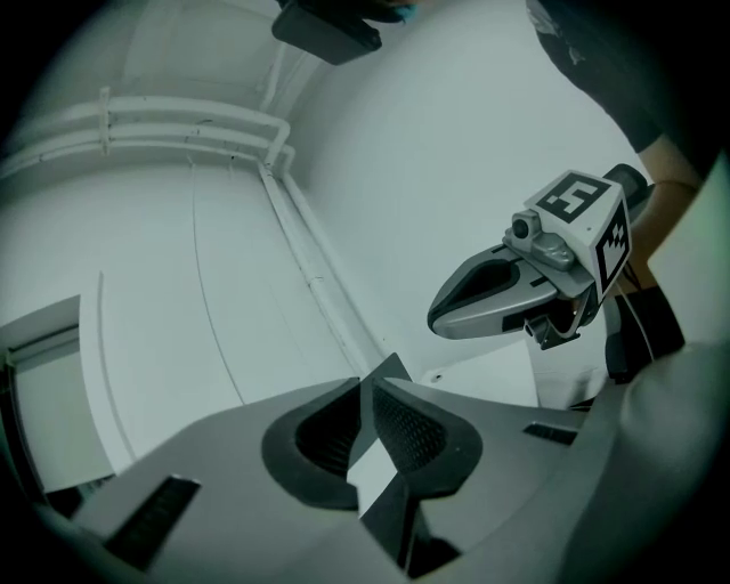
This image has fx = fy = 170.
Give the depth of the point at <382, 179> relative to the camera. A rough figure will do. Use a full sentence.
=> The point at <382, 179> lies at roughly 101 cm from the camera.
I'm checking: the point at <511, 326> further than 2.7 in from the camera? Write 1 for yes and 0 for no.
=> 1
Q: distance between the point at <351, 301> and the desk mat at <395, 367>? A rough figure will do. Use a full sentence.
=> distance from the point at <351, 301> to the desk mat at <395, 367> is roughly 46 cm
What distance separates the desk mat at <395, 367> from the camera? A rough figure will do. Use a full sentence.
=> Looking through the camera, the desk mat at <395, 367> is about 84 cm away.
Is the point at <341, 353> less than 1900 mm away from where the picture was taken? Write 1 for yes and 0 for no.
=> 1
